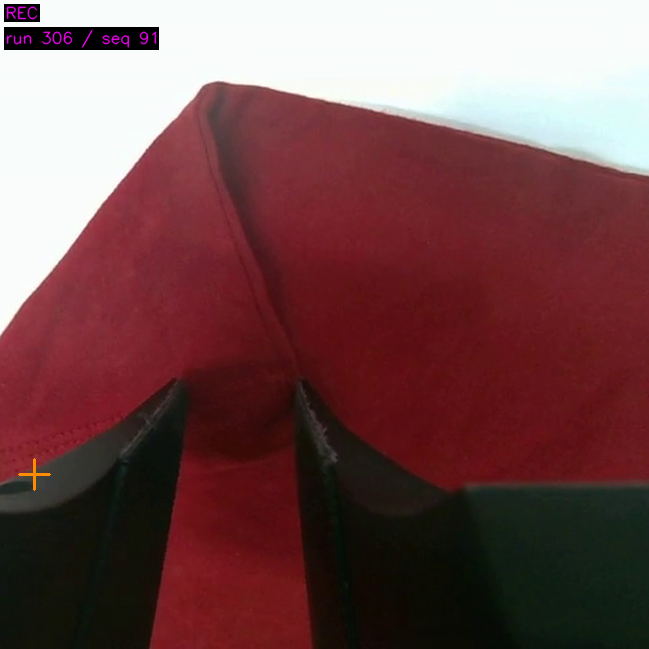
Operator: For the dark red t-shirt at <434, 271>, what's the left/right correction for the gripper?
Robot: Relative to the jaws, the side-to-side position of the dark red t-shirt at <434, 271> is 5.3 centimeters to the right.
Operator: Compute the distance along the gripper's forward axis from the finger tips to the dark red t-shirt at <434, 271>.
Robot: Ignoring sideways offset, the dark red t-shirt at <434, 271> is ahead of the fingertips along the tool axis by 2.1 centimeters.
